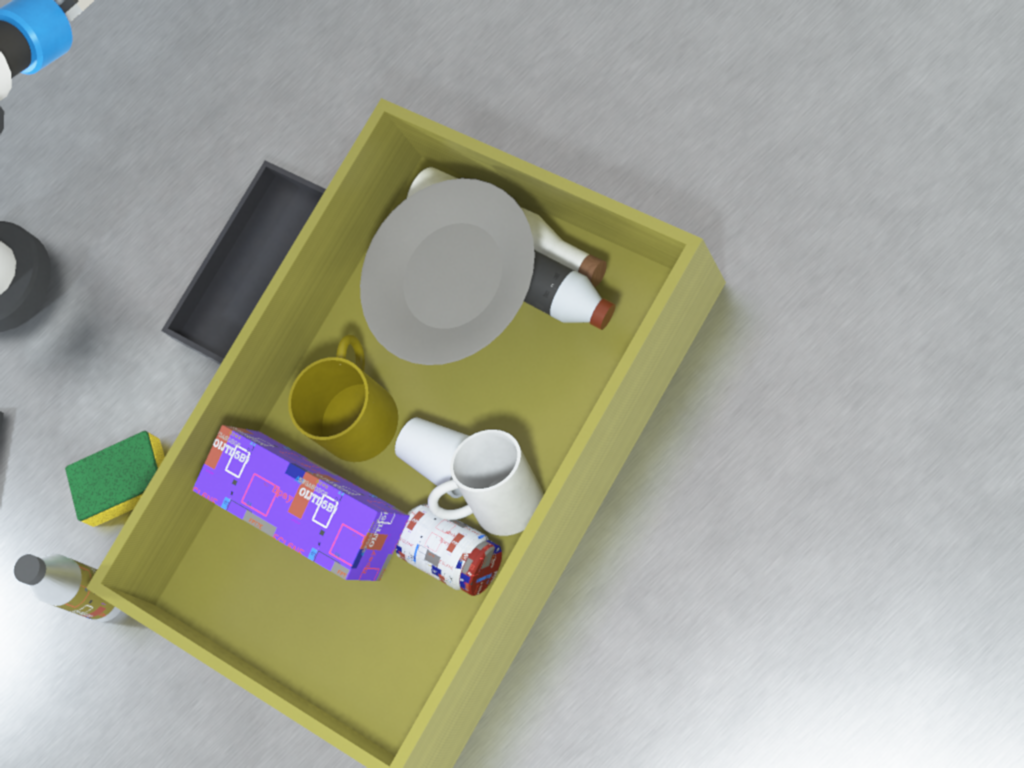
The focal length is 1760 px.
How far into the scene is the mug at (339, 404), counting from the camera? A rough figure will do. 6 ft, roughly.
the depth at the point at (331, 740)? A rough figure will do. Around 6 ft.
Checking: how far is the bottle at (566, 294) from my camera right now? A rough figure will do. The bottle at (566, 294) sits about 6 ft away.
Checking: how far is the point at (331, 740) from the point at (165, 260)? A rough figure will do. That's roughly 2 ft.
